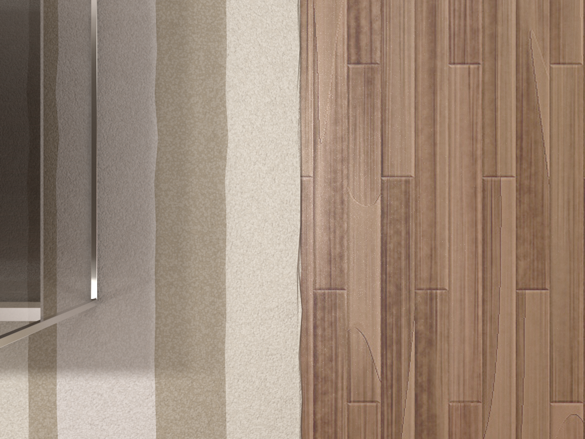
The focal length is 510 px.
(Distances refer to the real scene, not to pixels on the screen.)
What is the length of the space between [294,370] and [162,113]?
2.39ft

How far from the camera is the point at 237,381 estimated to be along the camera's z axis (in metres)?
1.28

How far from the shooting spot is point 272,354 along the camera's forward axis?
1.28 meters

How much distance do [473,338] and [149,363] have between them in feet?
2.70

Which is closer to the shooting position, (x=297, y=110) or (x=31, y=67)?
(x=31, y=67)

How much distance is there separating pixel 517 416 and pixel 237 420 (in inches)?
28.0

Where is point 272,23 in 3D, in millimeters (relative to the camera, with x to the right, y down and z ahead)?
(-51, -494, 1279)

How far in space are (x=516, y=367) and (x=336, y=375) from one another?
458 millimetres

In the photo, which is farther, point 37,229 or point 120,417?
point 120,417

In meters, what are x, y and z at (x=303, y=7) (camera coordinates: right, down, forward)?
(0.03, -0.54, 1.29)

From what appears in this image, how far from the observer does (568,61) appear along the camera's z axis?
129 cm

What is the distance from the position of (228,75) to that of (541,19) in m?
0.81

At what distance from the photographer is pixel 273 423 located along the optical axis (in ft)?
4.18

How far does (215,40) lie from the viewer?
1275mm

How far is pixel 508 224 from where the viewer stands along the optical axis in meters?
1.29

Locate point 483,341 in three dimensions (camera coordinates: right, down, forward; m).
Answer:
(0.49, 0.31, 1.29)

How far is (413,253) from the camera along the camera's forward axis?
1.29 metres

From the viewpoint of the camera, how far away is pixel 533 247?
50.7 inches

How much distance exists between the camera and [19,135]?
1.02m

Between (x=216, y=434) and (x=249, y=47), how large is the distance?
3.22 ft
